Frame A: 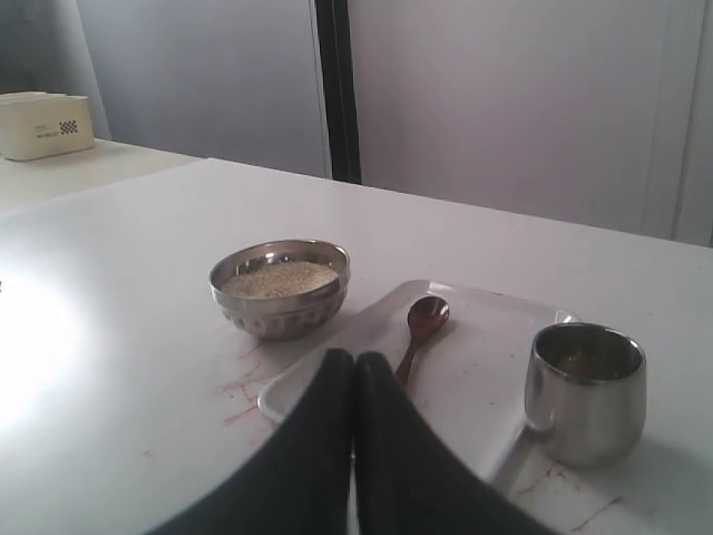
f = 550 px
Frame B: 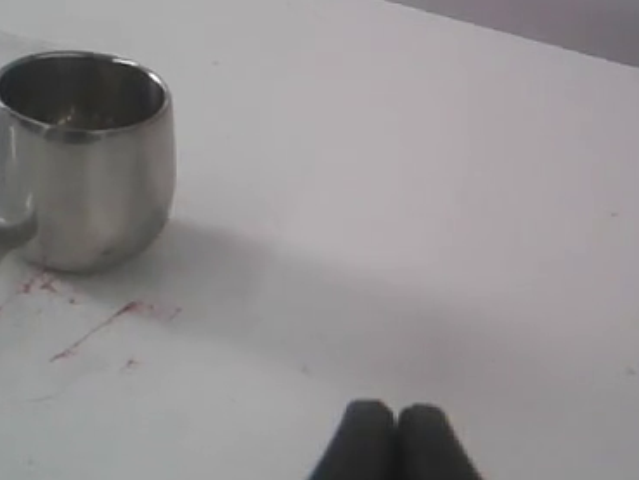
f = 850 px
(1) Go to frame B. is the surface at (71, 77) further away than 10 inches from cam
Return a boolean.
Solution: true
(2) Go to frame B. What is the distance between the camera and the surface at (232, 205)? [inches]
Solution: 18.2 inches
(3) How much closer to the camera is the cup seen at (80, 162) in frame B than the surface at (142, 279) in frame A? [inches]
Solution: 14.7 inches
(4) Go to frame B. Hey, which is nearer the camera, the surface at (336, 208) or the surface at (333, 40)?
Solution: the surface at (336, 208)
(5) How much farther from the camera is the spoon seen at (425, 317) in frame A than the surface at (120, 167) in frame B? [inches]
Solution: 7.2 inches
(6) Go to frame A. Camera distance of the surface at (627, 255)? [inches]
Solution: 25.9 inches
